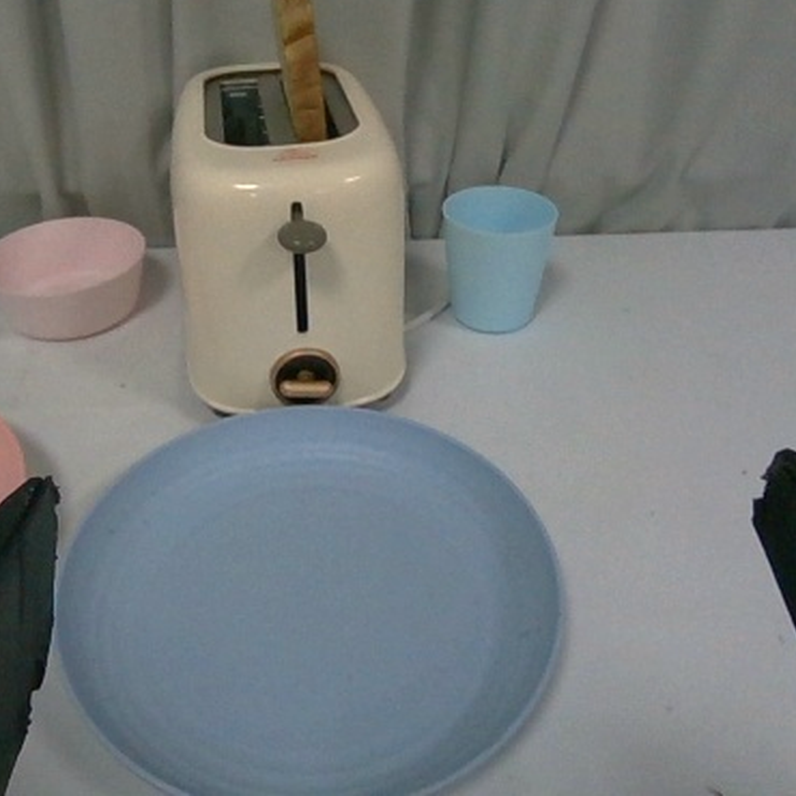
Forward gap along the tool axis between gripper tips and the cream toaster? About 12.2 inches.
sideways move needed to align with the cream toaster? Left 0.6 inches.
